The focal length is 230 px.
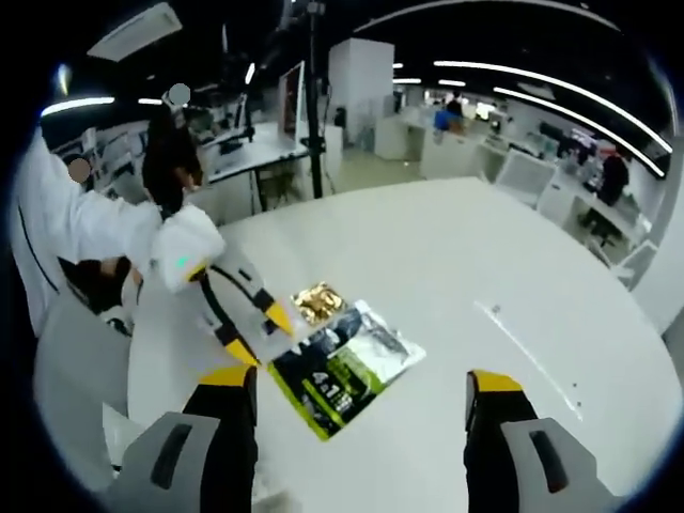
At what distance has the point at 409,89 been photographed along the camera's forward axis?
357.0cm

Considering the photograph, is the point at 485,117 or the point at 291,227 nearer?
the point at 291,227

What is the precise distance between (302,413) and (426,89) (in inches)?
209.17

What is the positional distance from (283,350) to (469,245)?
404 millimetres

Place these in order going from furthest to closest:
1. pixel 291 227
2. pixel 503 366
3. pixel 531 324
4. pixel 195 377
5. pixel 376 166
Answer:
pixel 376 166, pixel 291 227, pixel 531 324, pixel 503 366, pixel 195 377

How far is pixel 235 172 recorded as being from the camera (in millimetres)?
470

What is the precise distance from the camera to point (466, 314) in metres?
0.30

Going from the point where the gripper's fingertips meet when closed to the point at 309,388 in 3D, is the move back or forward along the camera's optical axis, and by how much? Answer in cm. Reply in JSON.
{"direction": "forward", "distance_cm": 9.6}

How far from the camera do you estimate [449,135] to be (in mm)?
2092

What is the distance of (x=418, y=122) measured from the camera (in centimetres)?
254.2

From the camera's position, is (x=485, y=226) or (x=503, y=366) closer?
(x=503, y=366)

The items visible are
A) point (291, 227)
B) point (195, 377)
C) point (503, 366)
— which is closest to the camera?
point (195, 377)

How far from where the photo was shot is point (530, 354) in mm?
240

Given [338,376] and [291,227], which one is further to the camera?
[291,227]

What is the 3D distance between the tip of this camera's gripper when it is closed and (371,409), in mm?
126

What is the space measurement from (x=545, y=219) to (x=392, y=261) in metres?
0.66

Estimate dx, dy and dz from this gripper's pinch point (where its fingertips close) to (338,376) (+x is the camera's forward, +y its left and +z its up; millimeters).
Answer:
(108, 31, -69)

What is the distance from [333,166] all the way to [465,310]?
77.07 inches

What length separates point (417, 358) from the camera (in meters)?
0.25

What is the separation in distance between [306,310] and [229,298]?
0.13m

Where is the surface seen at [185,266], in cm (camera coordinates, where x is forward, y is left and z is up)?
(14.5, 13.7, 0.0)

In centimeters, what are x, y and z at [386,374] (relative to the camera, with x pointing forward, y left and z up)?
(23.9, -3.5, -12.4)

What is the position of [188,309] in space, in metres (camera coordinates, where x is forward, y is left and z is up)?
(0.297, 0.279, -0.071)

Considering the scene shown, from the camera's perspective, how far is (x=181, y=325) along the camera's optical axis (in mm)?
272

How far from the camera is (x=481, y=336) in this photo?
27.4 centimetres

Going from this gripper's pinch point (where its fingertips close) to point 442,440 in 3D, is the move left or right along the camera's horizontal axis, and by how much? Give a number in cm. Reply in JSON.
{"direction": "right", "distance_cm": 8.1}

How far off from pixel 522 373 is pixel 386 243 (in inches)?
13.01
